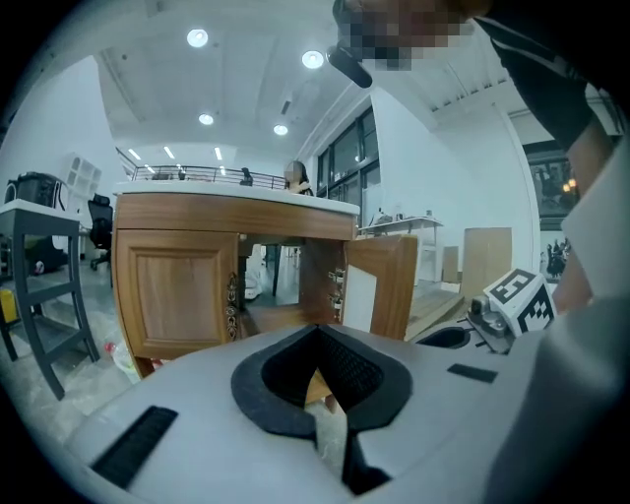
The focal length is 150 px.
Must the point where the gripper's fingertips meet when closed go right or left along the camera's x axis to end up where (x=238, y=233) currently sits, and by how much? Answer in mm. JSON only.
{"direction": "left", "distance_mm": 161}

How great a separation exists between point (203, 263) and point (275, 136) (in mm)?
6867

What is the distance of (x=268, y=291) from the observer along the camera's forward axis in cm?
107.2

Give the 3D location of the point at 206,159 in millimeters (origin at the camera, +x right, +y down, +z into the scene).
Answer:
(-4504, -3736, 4754)

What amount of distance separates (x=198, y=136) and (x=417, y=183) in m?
7.588

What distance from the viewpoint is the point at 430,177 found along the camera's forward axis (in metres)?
1.864

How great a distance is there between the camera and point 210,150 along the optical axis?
469.2 cm

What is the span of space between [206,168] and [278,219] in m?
6.839

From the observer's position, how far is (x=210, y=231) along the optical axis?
0.826 feet

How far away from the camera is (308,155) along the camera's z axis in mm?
5792

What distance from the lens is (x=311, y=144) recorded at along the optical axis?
17.003 feet

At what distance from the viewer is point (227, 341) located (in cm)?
25.7

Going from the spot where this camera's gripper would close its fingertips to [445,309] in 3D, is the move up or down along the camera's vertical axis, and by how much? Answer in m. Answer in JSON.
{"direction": "down", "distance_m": 0.464}

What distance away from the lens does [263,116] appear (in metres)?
4.119

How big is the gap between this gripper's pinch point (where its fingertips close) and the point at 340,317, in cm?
33.0

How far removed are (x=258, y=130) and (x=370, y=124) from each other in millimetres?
4217

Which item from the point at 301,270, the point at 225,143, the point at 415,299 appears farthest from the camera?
the point at 225,143

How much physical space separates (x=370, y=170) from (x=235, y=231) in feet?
13.374

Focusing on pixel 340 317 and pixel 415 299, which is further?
pixel 415 299

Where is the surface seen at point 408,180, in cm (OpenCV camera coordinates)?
(163.1, -122.5, 222.3)

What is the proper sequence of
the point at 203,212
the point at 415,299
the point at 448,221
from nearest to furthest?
the point at 203,212 < the point at 415,299 < the point at 448,221

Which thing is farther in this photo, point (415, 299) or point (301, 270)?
point (415, 299)

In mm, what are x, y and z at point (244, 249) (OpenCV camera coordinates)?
(-217, -2, 430)

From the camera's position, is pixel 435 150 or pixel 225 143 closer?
pixel 435 150

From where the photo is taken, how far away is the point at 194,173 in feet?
14.882

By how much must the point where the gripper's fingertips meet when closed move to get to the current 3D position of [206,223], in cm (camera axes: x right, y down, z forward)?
(-22.0, -10.4, 13.9)

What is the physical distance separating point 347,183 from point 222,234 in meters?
4.512
